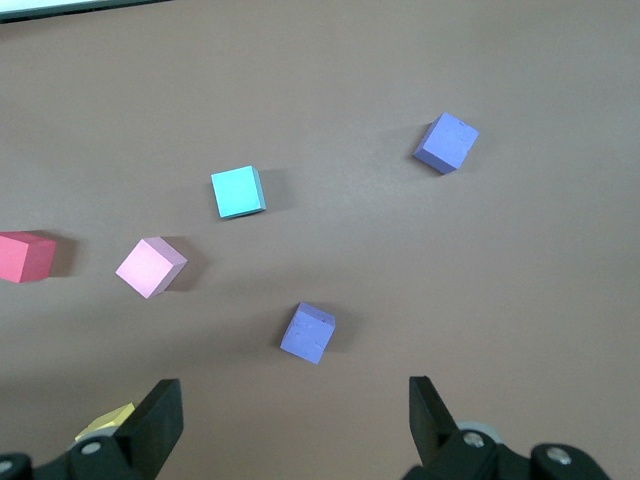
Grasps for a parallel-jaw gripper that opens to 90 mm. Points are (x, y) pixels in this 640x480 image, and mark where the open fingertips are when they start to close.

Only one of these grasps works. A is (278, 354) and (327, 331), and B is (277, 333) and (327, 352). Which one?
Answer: B

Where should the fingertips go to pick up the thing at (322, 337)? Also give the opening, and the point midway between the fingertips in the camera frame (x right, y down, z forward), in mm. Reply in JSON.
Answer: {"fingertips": [[284, 320], [332, 341]], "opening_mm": 79, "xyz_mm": [-21, 135, 583]}

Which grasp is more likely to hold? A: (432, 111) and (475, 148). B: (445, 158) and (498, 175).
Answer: A

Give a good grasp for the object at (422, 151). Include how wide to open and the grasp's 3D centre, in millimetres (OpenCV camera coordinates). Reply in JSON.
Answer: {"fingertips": [[420, 130], [467, 159]], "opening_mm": 80, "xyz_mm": [179, -142, 568]}

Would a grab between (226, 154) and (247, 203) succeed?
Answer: No

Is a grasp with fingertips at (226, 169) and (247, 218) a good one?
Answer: Yes

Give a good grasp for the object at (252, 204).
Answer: [[214, 199], [267, 187]]

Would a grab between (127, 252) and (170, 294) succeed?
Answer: Yes

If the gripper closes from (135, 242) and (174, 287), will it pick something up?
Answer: Yes

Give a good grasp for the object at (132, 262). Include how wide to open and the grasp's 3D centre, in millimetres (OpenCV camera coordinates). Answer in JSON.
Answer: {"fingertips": [[130, 248], [177, 284]], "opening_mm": 88, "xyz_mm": [-252, 37, 576]}

